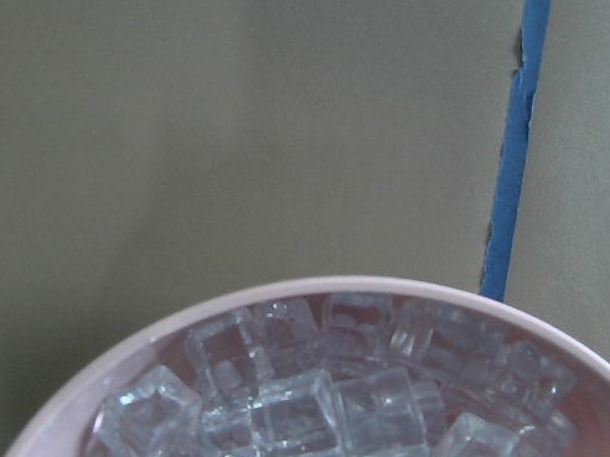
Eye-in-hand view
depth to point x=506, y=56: 8.9 inches
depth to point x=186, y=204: 9.2 inches
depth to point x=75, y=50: 9.0 inches
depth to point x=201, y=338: 7.2 inches
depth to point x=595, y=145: 9.1 inches
